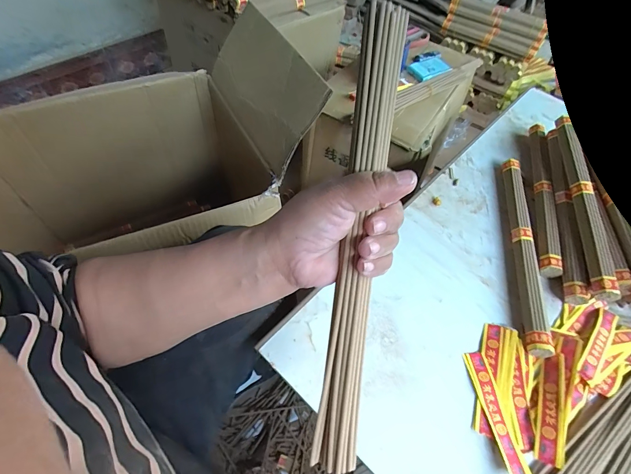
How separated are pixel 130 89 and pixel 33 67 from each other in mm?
787

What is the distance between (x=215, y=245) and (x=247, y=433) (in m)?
0.59

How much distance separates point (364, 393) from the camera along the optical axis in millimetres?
342

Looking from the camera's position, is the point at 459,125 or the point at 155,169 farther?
the point at 459,125

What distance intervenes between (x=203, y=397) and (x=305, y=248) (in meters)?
0.25

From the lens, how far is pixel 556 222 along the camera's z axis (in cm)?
48.2

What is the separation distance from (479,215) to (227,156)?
1.877 feet

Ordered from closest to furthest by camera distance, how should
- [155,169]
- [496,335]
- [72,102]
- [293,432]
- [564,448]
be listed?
[564,448] < [496,335] < [72,102] < [293,432] < [155,169]

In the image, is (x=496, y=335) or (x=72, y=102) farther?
(x=72, y=102)

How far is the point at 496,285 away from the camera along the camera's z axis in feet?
1.43

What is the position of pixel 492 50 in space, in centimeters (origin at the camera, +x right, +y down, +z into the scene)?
(60.1, -63.4, 113.8)

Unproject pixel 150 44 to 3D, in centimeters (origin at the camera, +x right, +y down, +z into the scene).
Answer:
(-58.6, -68.3, 118.8)

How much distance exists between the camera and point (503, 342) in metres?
0.38

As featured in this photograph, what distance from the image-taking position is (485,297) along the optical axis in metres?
0.43

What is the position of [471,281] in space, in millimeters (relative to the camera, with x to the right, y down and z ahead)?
(205, 59, 438)

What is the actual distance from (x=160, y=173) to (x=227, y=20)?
392 mm

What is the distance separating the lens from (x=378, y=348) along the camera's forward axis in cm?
37.3

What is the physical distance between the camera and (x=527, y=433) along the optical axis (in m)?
0.34

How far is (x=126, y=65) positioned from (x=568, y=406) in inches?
57.04

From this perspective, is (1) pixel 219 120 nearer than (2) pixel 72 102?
No

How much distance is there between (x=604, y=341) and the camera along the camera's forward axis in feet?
1.28

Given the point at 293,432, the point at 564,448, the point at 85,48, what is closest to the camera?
the point at 564,448

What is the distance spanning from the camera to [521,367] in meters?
0.37
